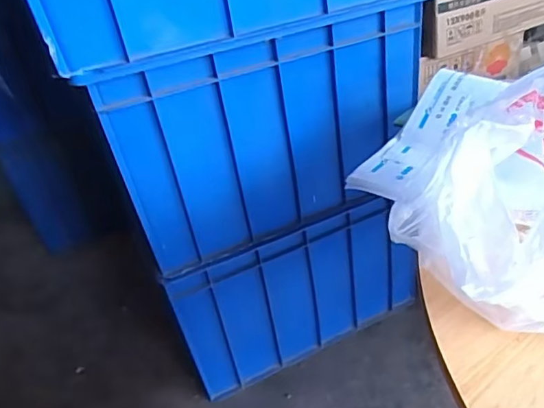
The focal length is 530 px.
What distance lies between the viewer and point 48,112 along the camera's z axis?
118.8cm

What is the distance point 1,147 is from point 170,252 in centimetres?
73.0

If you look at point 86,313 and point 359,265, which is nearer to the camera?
point 359,265

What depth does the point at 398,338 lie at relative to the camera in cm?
104.7

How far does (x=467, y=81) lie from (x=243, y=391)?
68.8 cm

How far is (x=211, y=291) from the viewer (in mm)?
847

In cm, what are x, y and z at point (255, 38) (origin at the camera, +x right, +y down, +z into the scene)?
(-1.7, -20.1, 65.8)

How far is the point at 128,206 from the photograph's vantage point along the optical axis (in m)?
1.297

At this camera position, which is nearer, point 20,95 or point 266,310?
point 266,310

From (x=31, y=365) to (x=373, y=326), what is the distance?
71.6 cm

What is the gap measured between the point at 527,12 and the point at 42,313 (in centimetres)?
120.0

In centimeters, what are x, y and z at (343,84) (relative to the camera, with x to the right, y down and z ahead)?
(10.9, -17.8, 78.8)

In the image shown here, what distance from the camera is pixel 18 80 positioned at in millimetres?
1164

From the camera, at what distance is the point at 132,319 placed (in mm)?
1183

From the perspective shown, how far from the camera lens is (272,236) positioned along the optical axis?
84.4 centimetres

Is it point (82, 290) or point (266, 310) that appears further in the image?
point (82, 290)

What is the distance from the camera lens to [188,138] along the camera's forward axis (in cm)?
73.3

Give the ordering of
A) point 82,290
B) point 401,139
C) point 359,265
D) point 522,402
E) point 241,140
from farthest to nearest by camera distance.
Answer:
point 82,290 > point 359,265 > point 241,140 > point 401,139 > point 522,402

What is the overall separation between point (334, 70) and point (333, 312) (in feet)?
1.603

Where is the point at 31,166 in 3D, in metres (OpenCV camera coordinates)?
(-0.547, -0.086, 1.328)

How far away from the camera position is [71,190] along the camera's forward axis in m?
1.344

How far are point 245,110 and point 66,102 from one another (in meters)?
0.558

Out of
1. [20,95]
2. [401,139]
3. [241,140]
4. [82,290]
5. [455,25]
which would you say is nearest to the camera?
[401,139]
